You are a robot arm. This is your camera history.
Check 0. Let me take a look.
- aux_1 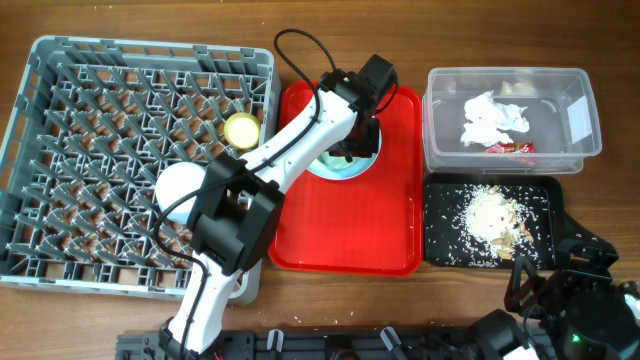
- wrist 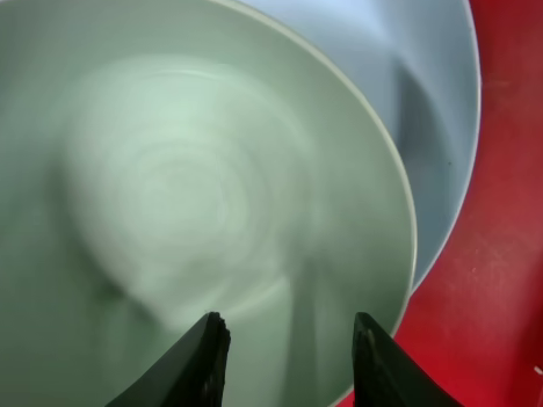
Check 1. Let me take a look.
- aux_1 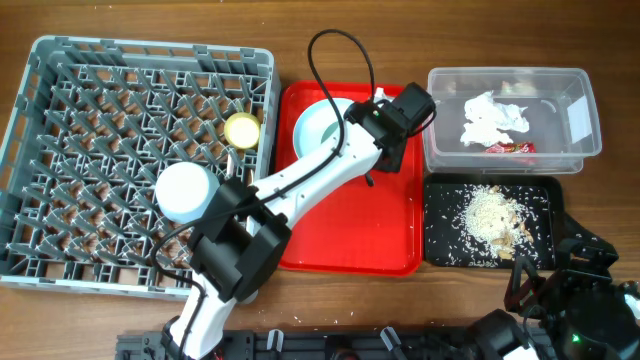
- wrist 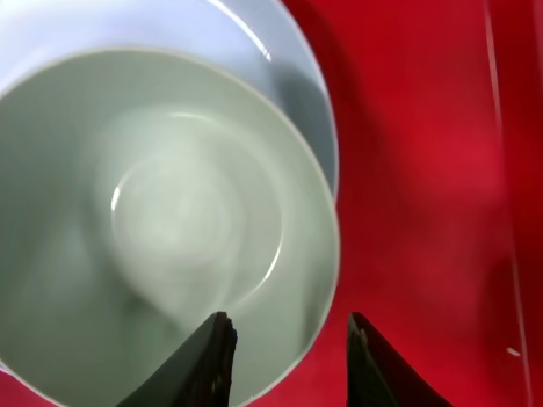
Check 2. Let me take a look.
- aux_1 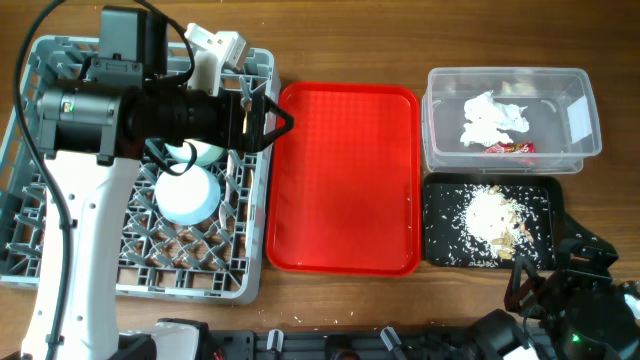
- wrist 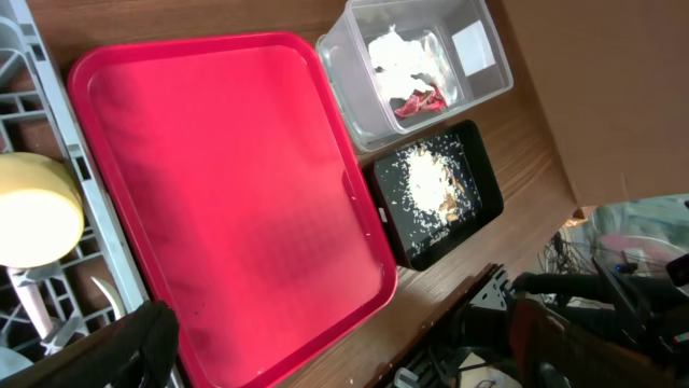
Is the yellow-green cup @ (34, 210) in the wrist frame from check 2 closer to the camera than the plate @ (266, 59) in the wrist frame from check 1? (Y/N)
N

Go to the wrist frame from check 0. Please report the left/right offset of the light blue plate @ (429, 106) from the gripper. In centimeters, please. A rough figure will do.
Right 5 cm

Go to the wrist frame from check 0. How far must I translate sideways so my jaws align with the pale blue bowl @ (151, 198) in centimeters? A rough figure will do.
Left 5 cm

